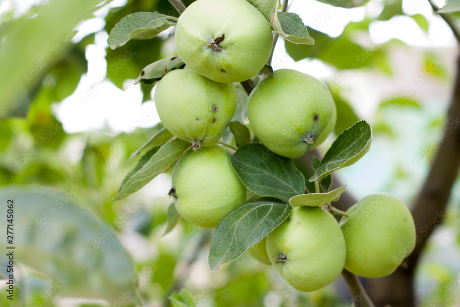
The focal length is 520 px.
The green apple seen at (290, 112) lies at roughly 14.7 inches from the camera.
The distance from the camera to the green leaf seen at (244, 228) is 14.3 inches.
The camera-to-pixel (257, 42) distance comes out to 13.4 inches.
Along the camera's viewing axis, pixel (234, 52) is 13.4 inches out.
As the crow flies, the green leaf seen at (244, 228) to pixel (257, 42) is 5.0 inches.
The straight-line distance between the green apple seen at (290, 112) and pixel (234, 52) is 2.5 inches.
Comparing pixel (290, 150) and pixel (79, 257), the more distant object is pixel (290, 150).
